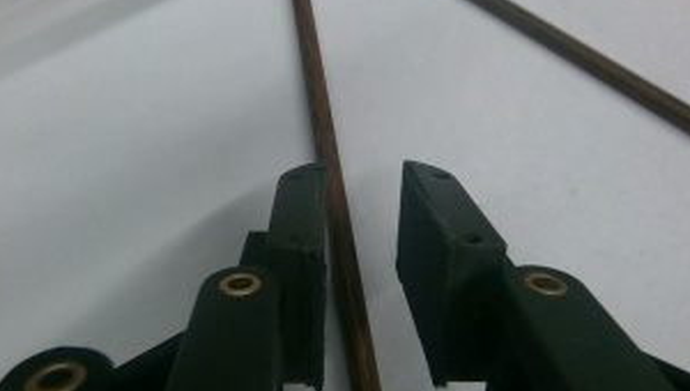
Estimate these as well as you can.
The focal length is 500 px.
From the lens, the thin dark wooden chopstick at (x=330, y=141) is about 13.6 cm away.
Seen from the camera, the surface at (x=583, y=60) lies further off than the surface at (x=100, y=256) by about 3.9 cm.
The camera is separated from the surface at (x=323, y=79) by 14.3 cm.
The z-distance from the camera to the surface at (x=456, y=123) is 14.4 cm.
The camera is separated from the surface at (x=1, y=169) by 12.2 cm.
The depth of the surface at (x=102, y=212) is 12.2 cm.
